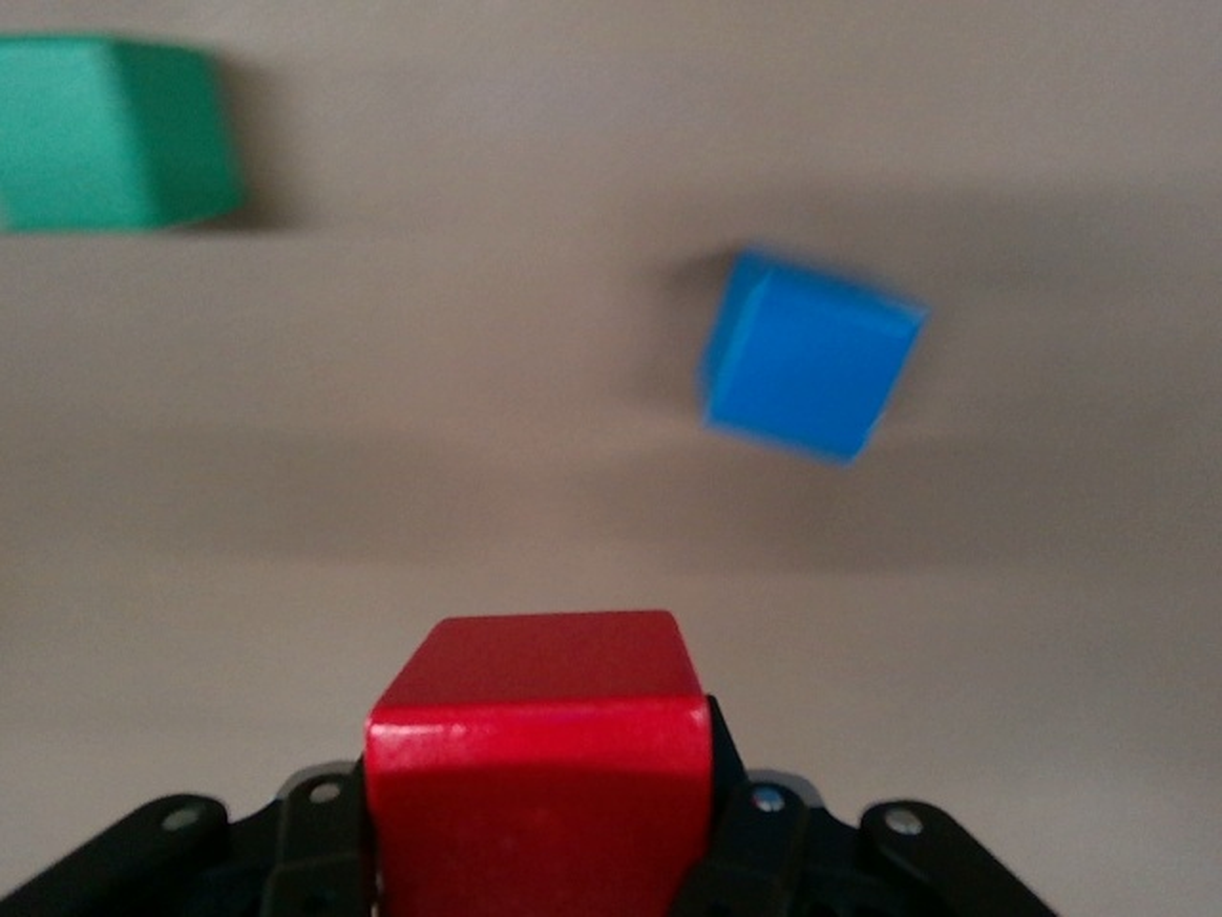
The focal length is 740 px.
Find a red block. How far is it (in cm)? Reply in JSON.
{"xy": [541, 744], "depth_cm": 11.2}
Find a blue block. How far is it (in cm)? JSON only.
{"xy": [808, 344], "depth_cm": 21.2}
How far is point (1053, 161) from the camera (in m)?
0.230
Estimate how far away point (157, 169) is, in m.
0.202
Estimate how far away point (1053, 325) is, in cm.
25.1
